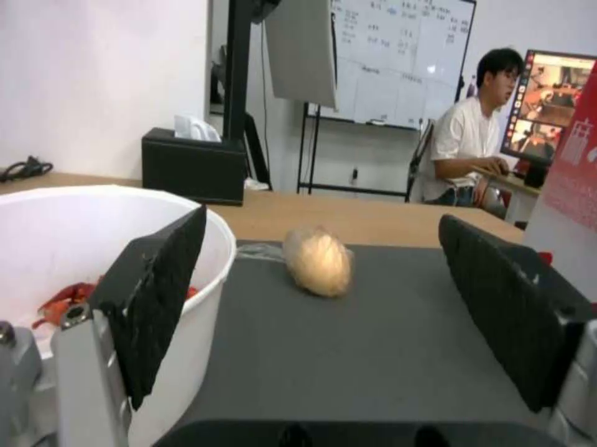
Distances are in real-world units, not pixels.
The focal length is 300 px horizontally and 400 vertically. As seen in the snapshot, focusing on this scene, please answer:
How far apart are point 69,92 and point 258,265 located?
0.524 m

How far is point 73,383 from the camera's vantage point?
0.063 metres

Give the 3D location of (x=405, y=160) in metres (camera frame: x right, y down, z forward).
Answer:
(1.205, -0.550, 3.390)

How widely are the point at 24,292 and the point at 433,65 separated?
3.386m

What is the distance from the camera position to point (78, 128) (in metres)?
0.652

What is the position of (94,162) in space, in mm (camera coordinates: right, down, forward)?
(-461, -107, 677)

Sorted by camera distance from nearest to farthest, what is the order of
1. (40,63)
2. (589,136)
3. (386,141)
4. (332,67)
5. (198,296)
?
(198,296) → (589,136) → (40,63) → (332,67) → (386,141)

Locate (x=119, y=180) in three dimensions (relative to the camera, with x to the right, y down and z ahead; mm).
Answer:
(-406, -76, 681)

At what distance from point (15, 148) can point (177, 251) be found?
2.548ft

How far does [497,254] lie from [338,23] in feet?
9.495

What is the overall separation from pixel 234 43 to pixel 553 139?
4.624ft

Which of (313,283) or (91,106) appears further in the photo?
(91,106)

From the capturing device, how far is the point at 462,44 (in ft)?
9.807

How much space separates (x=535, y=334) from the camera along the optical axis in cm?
7.8

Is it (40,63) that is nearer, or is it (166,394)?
(166,394)

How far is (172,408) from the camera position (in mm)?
231

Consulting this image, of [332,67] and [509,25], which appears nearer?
[332,67]

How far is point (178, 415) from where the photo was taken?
240 mm

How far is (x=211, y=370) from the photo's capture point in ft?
0.954

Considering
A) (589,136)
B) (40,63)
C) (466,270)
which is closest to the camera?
(466,270)

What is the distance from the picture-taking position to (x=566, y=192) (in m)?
0.380

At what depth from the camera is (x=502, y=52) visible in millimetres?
1901

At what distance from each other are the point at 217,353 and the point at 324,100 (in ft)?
5.404
